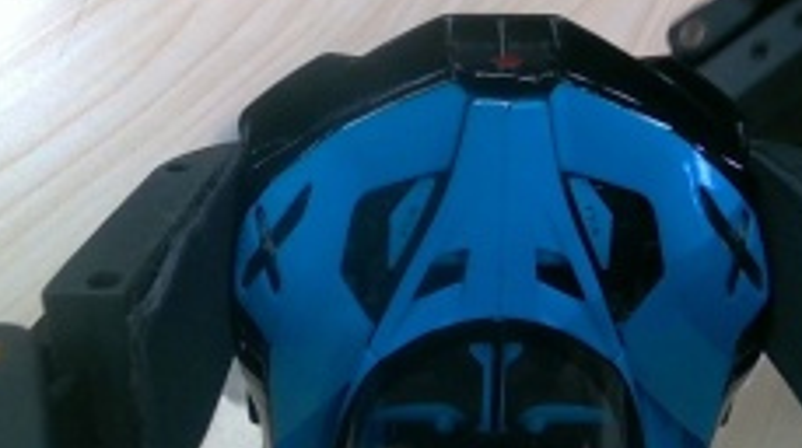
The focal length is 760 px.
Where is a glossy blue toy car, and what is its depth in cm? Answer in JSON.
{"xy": [499, 264], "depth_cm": 7.7}
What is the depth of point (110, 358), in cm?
6.6
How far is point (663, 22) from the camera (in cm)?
32.8
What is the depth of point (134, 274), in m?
0.068
